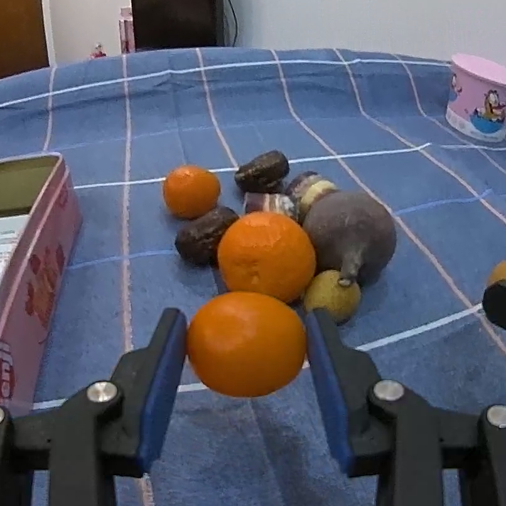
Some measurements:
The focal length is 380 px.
If x were measured leftward from the right edge, which of the pink tin at x=484, y=99 and the image centre would have the higher x, the object or the centre?
The centre
Would the pink tin at x=484, y=99 be in the half of this photo touching the neighbouring image if the neighbour went on the left?
No
